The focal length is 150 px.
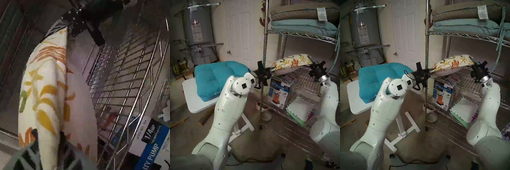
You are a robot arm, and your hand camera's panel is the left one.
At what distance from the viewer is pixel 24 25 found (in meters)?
0.614

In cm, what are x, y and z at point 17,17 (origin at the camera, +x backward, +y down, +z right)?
(-51.2, -24.3, -22.8)

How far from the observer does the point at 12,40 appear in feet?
1.759

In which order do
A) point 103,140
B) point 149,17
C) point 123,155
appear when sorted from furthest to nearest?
point 149,17
point 103,140
point 123,155

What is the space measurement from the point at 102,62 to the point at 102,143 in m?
0.547

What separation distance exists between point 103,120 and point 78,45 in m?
0.477

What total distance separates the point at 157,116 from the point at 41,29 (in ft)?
2.415

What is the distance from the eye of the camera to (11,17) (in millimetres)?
456

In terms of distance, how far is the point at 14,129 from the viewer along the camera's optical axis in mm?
776

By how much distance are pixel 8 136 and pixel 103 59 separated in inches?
25.12

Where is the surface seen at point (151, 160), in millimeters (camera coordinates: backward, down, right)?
(-343, 168, 158)

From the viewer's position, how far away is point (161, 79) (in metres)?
0.882

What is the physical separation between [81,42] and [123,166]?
644mm

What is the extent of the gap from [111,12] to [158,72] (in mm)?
145

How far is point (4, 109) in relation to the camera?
75.4 cm

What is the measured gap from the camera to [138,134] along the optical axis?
337mm

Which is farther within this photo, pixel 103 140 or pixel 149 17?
pixel 149 17

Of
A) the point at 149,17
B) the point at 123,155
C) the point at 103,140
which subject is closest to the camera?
the point at 123,155

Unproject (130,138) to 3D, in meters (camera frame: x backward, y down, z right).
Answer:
(-0.292, 0.099, 0.088)

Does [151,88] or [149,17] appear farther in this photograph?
[149,17]

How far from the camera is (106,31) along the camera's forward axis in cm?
90.3

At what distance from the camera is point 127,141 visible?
285 millimetres
